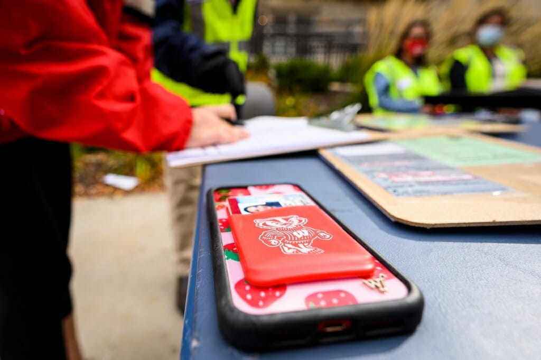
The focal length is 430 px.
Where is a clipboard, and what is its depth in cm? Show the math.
Pixel: (432, 125)
Edges: (355, 121), (526, 128)
Apparent size = √((526 − 355)² + (128 − 121)²) = 171 px
Physical size ≈ 28.3 cm
Distance = focal length × physical size / apparent size = 430 × 28.3 / 171 = 71.2 cm
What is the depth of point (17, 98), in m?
0.353
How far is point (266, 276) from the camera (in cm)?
21.5
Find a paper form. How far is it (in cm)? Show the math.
Pixel: (269, 140)
Edges: (167, 157), (366, 132)
Apparent size = √((366 − 167)² + (157 − 132)²) = 201 px
Physical size ≈ 23.3 cm
Distance = focal length × physical size / apparent size = 430 × 23.3 / 201 = 49.8 cm
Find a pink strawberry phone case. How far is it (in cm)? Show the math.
Pixel: (306, 297)
Edges: (213, 264), (414, 327)
Apparent size = √((414 − 213)² + (327 − 264)²) = 211 px
Physical size ≈ 10.1 cm
Distance = focal length × physical size / apparent size = 430 × 10.1 / 211 = 20.6 cm
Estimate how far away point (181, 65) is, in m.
0.650
